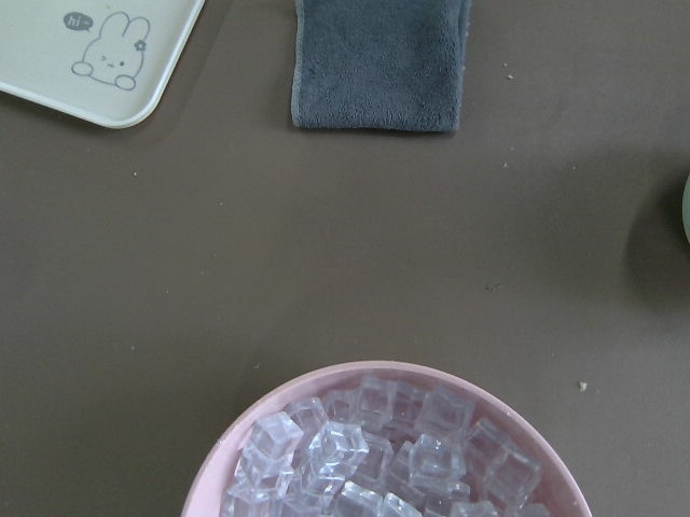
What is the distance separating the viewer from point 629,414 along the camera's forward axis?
31.8 centimetres

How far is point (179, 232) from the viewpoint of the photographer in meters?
0.374

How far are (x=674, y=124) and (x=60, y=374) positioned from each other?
0.473 metres

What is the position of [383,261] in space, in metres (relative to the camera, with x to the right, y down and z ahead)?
(0.026, 0.003, 0.352)

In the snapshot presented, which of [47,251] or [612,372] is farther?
[47,251]

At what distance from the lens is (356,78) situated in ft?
1.203

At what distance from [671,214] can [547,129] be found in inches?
3.94

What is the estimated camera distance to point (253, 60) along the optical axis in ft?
1.281

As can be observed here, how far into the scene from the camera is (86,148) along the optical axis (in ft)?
1.294

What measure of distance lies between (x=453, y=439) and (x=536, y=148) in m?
0.211

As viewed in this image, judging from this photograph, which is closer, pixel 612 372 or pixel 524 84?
pixel 612 372

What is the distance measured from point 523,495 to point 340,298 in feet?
0.542

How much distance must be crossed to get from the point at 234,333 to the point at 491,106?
0.812ft

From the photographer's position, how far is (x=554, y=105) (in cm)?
35.7

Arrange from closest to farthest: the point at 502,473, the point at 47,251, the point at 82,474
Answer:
1. the point at 502,473
2. the point at 82,474
3. the point at 47,251

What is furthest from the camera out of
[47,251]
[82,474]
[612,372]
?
[47,251]

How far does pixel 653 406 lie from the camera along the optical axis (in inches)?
12.47

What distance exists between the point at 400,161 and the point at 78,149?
0.255 metres

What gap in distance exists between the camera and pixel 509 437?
0.254 meters

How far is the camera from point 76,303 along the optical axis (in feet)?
1.227

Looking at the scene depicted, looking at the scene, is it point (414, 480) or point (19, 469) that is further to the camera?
point (19, 469)

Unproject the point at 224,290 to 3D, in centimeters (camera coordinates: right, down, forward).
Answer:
(-8.8, 2.4, 36.2)

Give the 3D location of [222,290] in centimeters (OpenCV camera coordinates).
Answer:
(-9.0, 2.4, 36.2)
